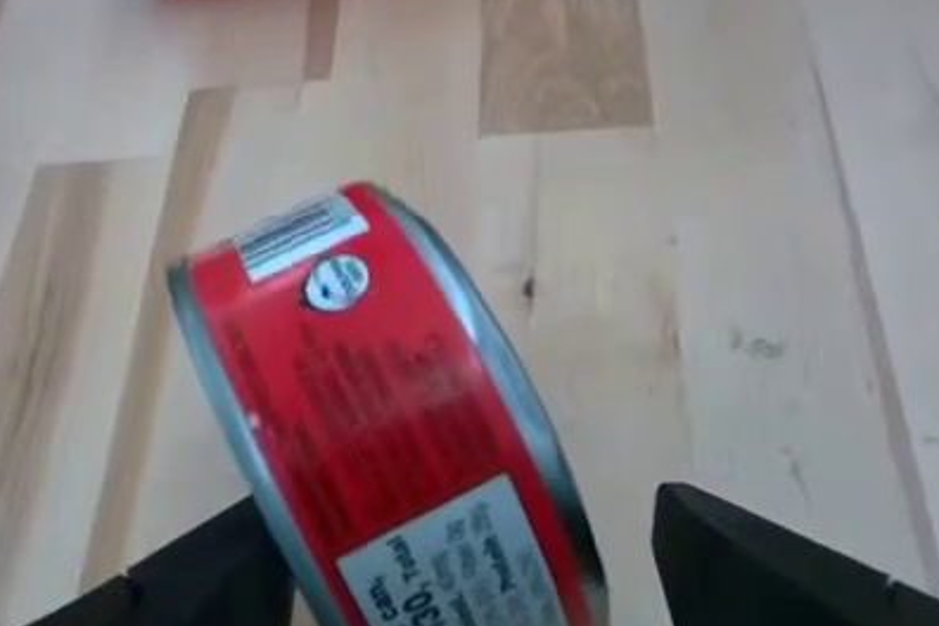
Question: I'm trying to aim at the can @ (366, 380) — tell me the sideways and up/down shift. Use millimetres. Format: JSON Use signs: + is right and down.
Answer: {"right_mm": -15, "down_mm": -24}

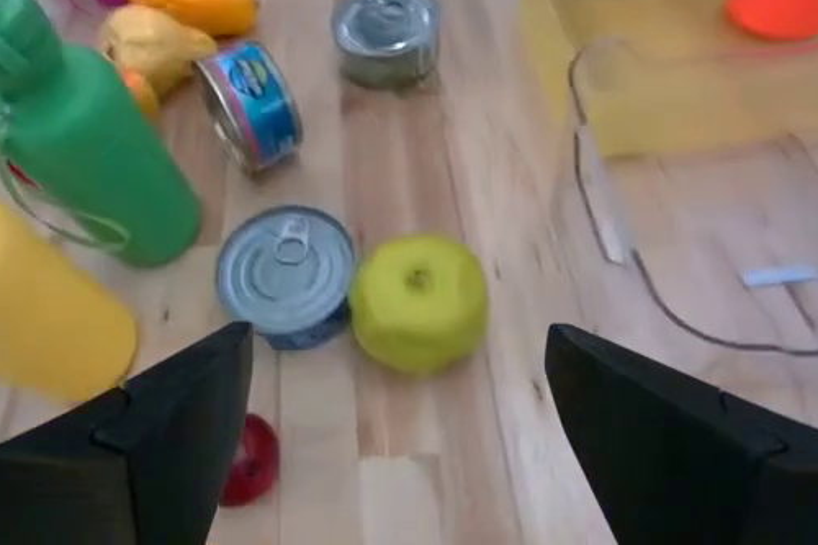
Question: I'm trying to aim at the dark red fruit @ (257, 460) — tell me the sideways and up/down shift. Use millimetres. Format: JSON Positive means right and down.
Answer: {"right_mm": -57, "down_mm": 132}

